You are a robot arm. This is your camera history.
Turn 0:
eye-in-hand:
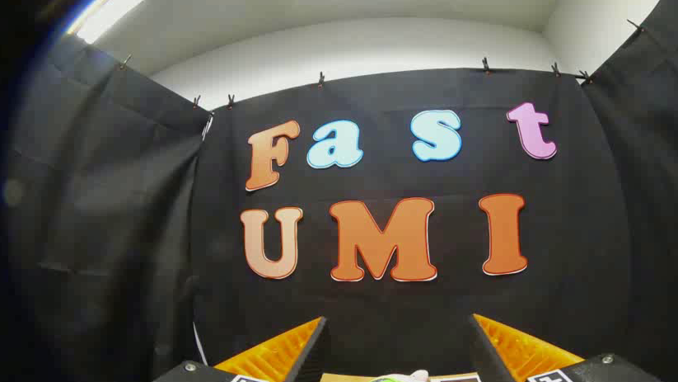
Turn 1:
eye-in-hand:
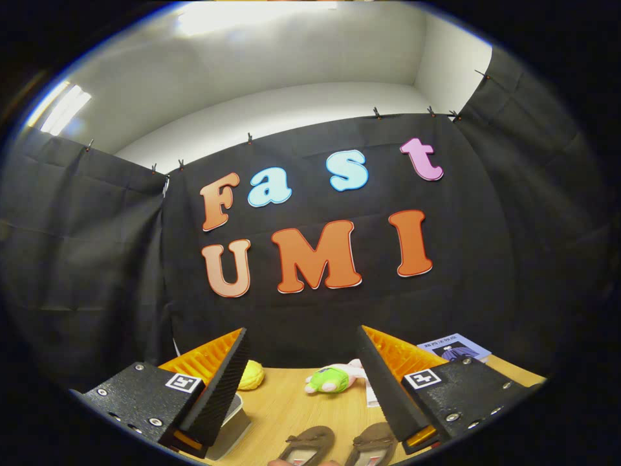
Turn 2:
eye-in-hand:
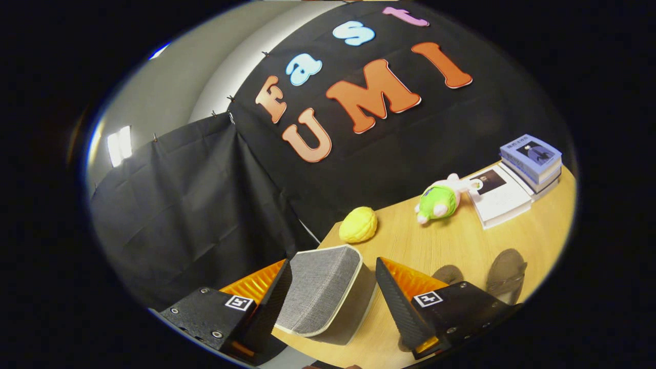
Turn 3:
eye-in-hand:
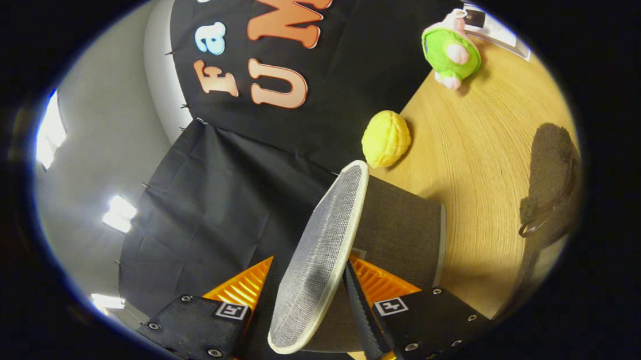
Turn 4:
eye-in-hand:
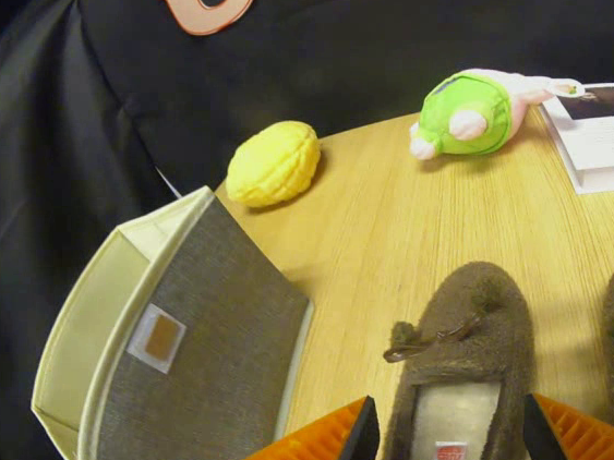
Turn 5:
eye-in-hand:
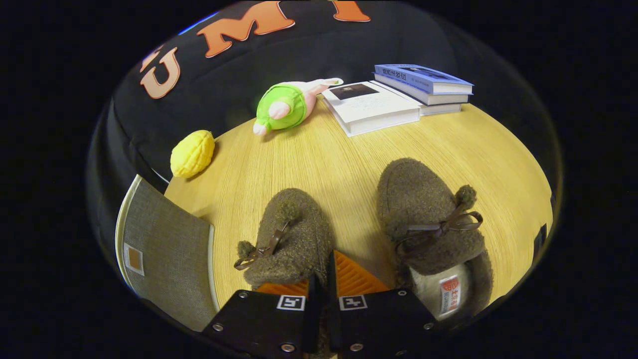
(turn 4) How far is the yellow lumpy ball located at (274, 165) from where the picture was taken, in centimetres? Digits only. 54.7
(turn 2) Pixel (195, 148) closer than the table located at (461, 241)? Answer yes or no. No
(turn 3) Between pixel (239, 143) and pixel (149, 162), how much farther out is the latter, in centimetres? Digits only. 112.6
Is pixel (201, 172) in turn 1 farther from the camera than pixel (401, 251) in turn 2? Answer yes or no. Yes
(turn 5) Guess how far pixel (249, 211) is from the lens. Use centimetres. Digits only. 24.5
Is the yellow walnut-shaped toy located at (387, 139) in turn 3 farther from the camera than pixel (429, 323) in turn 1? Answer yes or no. No
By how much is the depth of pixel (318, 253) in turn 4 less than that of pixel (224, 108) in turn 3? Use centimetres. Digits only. 59.8
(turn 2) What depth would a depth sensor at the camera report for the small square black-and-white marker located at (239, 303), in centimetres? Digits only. 6.2
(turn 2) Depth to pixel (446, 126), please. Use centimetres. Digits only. 54.1
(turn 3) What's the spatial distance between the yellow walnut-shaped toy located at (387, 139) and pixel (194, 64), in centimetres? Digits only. 119.6
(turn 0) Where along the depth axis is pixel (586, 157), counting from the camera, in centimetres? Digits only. 73.4
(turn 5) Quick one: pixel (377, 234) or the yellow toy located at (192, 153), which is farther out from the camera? yellow toy located at (192, 153)
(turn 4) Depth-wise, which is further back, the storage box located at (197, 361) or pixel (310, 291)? pixel (310, 291)
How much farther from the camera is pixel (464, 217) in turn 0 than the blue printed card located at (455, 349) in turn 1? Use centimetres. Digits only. 42.2
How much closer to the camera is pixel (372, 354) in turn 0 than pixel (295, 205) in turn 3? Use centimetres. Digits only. 24.5
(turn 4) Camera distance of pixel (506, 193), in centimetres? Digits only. 34.9
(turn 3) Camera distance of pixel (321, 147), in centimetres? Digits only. 104.4
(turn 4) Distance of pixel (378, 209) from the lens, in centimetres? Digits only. 45.2
